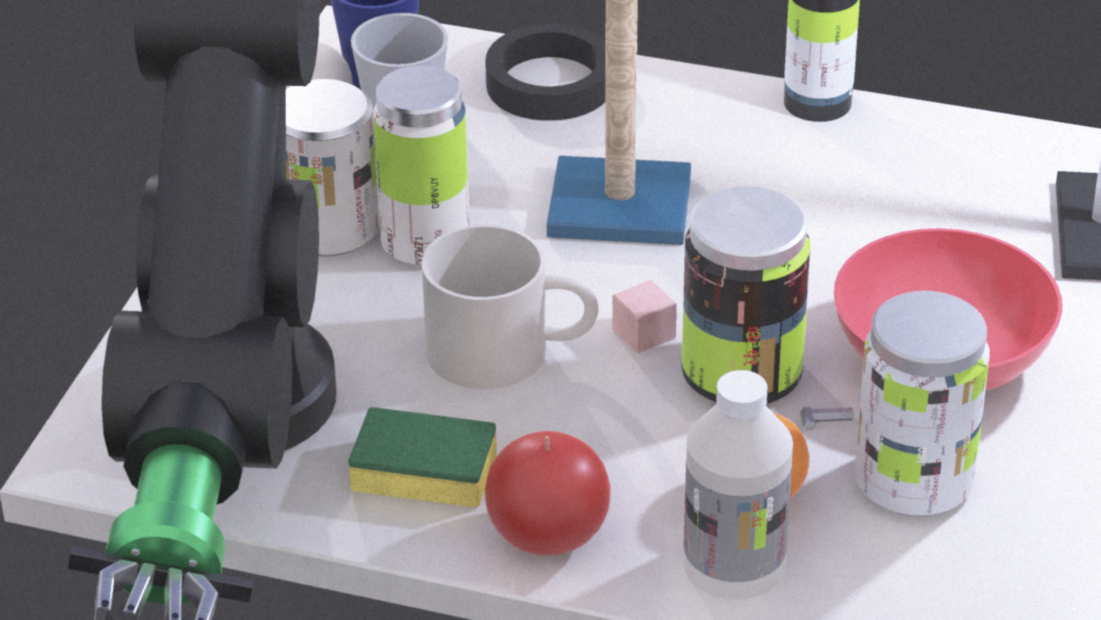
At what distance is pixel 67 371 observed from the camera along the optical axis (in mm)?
2971

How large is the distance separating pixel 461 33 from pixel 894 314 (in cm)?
61.9

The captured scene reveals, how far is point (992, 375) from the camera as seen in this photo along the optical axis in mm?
1847

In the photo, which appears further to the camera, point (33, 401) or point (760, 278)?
point (33, 401)

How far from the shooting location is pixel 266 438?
67.76 inches

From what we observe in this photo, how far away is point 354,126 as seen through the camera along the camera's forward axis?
196.7 centimetres

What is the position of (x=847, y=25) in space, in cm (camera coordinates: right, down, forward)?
(22.4, -21.5, 210.7)

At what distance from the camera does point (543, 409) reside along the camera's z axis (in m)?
1.89

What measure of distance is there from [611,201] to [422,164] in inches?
6.59

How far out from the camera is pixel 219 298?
173.4cm

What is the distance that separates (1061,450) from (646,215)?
0.36 metres

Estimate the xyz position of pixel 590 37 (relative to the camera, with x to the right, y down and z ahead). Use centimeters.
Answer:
(3.1, -21.5, 220.7)

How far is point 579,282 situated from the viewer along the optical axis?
74.57 inches

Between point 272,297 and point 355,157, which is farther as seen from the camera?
point 355,157

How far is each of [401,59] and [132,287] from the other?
1.02m

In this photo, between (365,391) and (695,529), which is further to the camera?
(365,391)

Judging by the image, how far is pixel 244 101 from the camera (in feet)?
5.73

